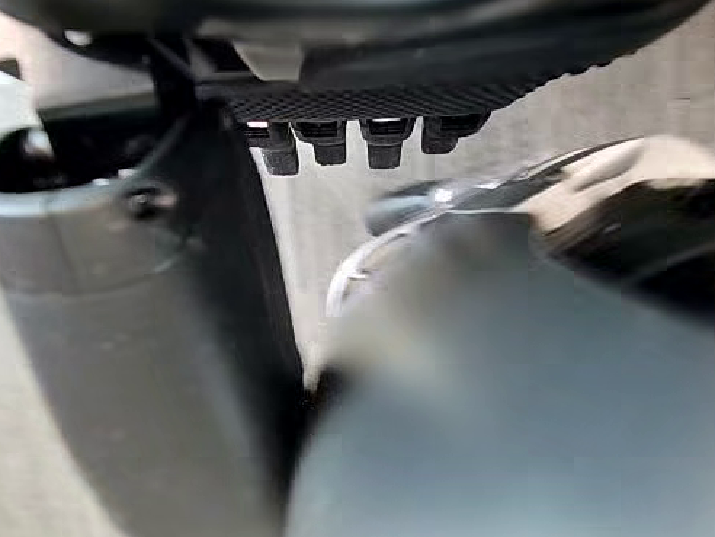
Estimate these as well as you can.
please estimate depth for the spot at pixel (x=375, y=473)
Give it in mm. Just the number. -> 60
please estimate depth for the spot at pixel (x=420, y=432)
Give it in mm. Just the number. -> 61
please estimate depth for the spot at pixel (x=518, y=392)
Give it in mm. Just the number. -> 73
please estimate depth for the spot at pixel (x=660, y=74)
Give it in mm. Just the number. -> 605
